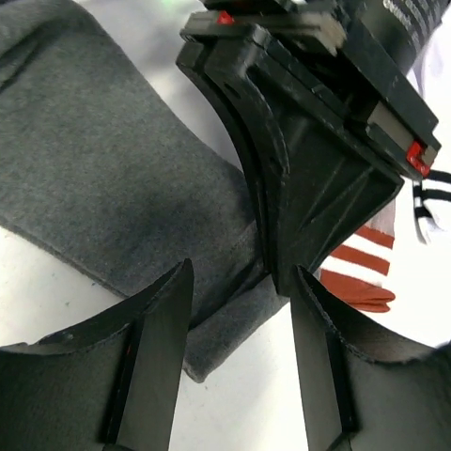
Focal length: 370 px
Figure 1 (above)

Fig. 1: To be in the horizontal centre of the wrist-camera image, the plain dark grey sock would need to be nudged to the right.
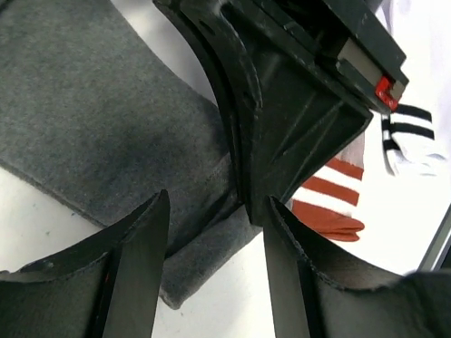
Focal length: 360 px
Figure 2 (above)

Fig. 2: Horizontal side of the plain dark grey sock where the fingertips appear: right
